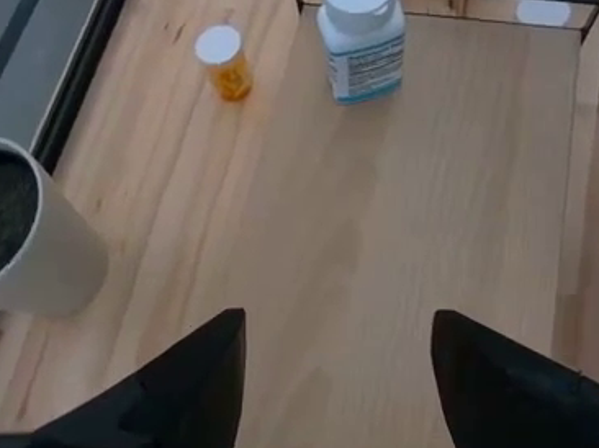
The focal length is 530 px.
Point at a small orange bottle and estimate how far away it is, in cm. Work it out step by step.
Location: (218, 46)
Edge pixels: (213, 26), (234, 100)
Span in the image = sqrt((234 - 213)^2 + (100 - 26)^2) = 77 px
True span: about 7.3 cm
Distance from the camera = focal length * true span / span in the image = 530 * 7.3 / 77 = 50.2 cm
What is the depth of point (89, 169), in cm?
55.2
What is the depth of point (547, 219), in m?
0.32
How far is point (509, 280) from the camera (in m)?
0.31
